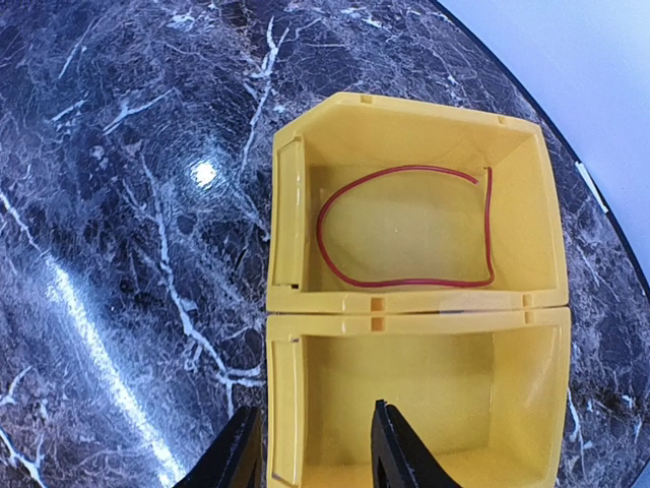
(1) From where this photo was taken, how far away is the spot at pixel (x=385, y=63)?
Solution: approx. 28cm
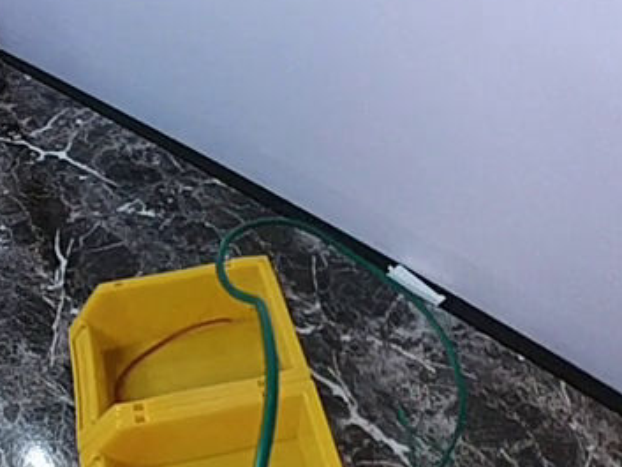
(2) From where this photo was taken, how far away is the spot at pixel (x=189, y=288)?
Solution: approx. 48cm
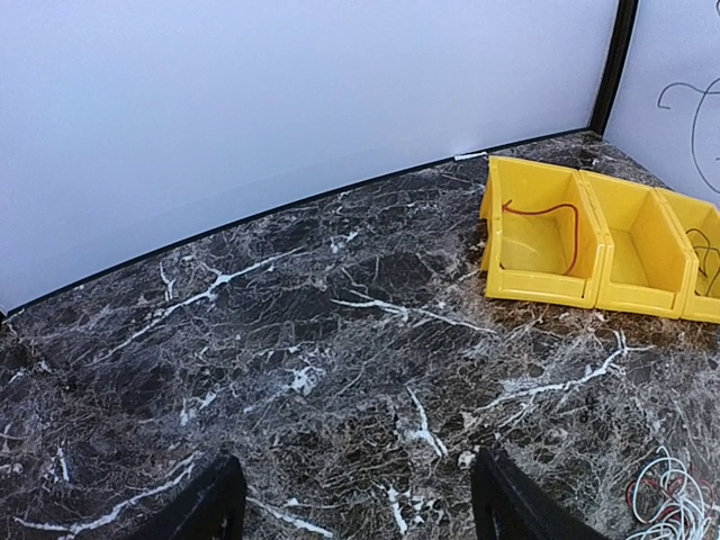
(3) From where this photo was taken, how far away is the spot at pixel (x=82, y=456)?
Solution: approx. 28cm
